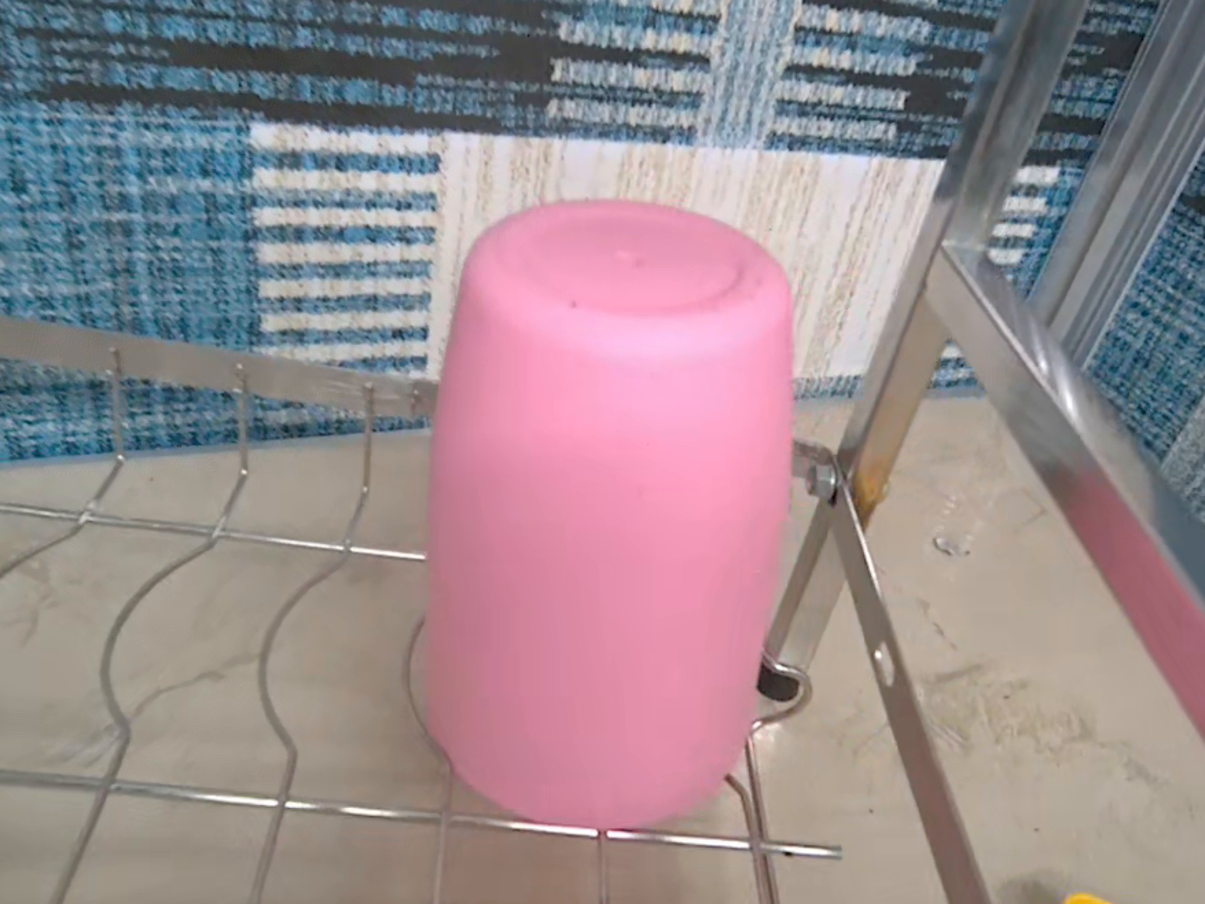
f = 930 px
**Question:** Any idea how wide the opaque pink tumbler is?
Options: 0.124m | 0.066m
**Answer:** 0.066m

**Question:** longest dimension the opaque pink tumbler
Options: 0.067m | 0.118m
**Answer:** 0.118m

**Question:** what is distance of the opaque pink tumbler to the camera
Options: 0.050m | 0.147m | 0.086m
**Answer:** 0.147m

